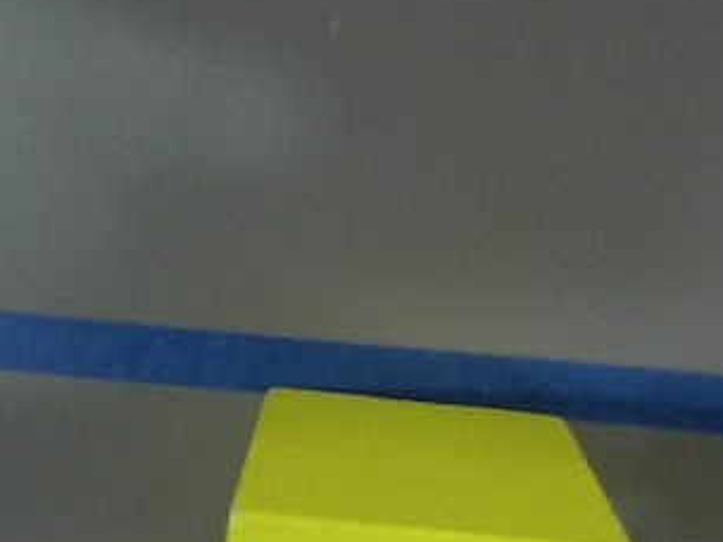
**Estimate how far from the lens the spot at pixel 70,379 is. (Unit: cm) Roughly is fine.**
~18cm.

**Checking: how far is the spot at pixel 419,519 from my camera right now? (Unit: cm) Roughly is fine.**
~14cm.

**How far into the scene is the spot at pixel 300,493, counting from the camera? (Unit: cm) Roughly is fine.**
~14cm.

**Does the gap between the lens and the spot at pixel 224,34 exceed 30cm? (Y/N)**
N.

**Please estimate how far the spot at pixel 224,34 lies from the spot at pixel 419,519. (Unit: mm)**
~82mm.

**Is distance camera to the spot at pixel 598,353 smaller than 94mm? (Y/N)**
N.

